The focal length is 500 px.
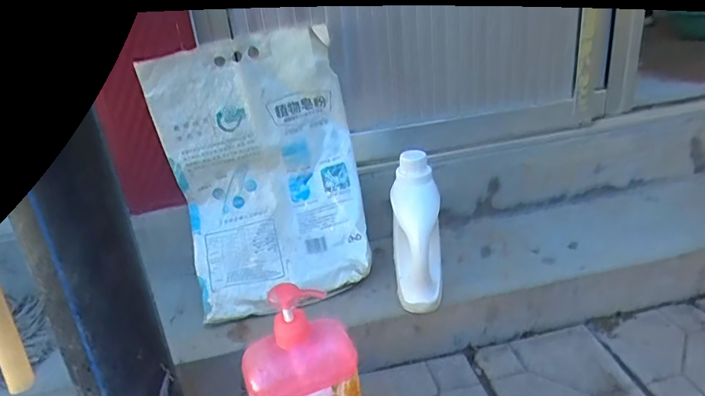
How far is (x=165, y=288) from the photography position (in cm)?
100.7

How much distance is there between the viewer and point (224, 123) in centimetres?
96.6

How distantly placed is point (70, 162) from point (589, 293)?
93.8 centimetres

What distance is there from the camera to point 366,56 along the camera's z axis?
38.68 inches

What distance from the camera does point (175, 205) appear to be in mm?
1005

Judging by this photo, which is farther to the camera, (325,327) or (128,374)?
(128,374)

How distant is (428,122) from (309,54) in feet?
1.065

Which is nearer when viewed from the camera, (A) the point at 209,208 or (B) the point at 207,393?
(B) the point at 207,393

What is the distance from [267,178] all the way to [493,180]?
512 millimetres

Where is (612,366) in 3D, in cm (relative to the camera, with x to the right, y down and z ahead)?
(47.1, 30.6, 91.5)

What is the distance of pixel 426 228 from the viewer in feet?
2.884

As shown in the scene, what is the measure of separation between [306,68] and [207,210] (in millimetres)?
344

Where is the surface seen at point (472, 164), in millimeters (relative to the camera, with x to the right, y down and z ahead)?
(266, -74, 1117)

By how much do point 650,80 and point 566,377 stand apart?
3.103 ft

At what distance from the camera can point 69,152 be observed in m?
0.567

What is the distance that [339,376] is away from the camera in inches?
20.49

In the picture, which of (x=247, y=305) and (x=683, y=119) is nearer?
(x=247, y=305)

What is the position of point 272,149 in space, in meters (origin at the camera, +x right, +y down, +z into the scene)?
(-0.159, -0.097, 1.001)

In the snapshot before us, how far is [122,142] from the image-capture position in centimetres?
94.4

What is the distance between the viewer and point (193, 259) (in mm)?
992

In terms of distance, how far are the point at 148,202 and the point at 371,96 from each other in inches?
19.80

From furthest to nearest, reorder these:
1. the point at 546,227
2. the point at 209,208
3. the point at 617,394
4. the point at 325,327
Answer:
the point at 546,227
the point at 209,208
the point at 617,394
the point at 325,327

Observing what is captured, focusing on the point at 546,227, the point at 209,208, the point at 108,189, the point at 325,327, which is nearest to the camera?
the point at 325,327
